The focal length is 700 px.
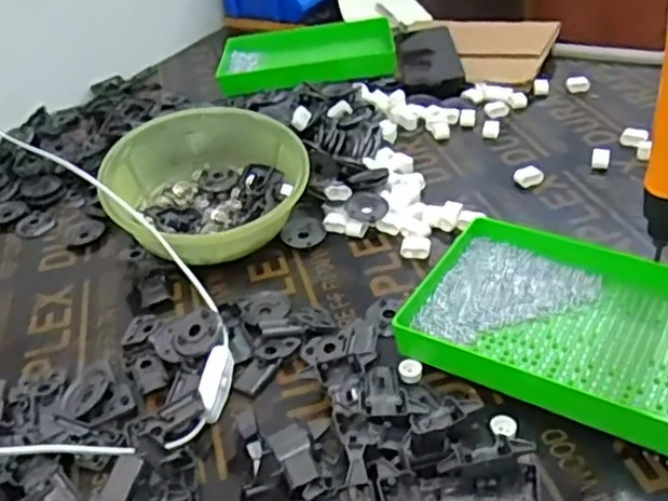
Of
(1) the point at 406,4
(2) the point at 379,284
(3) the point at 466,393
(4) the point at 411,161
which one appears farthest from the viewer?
(1) the point at 406,4

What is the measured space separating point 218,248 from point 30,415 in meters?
0.202

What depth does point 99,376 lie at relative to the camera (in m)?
0.526

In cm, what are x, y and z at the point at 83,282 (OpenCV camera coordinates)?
(-22.7, 2.9, 63.5)

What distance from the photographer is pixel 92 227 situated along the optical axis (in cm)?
72.2

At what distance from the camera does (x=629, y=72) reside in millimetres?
878

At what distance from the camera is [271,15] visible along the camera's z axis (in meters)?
1.205

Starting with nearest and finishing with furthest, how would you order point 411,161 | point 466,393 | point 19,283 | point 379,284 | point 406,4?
point 466,393 < point 379,284 < point 19,283 < point 411,161 < point 406,4

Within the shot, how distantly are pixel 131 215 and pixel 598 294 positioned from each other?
391 millimetres

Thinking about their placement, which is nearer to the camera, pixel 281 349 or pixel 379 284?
pixel 281 349

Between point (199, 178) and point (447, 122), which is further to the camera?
point (447, 122)

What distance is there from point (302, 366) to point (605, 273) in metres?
0.246

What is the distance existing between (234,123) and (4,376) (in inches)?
12.70

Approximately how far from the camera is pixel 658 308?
514 millimetres

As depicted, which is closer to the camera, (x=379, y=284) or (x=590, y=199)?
(x=379, y=284)

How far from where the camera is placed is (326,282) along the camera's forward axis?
0.615 m

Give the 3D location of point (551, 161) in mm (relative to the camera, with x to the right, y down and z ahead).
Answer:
(229, -93, 735)

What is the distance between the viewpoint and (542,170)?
2.338ft

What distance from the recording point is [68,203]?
0.774 m

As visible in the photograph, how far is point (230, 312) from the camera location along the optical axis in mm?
571

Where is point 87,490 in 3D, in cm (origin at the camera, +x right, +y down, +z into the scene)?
(-16.8, 16.4, 47.8)

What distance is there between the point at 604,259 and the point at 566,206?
0.476 feet

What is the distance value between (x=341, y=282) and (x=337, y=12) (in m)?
0.728
